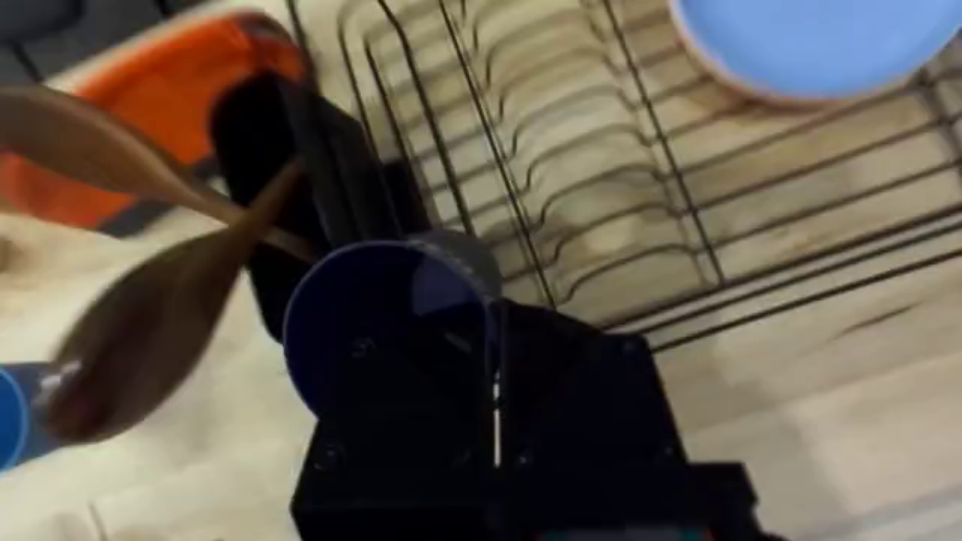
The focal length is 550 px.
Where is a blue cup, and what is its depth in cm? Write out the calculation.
Position in the image: (27, 442)
Edges: (29, 364), (29, 459)
Size in pixels = 459 - 364 = 95 px
Actual size: about 6.2 cm
Depth = focal length * actual size / size in pixels = 550 * 6.2 / 95 = 35.9 cm
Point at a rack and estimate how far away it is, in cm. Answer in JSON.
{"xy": [683, 209], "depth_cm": 37.8}
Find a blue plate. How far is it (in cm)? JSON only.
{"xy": [806, 50], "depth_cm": 34.0}
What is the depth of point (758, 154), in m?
0.37
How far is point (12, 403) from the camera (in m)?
0.40
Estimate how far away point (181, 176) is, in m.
0.27
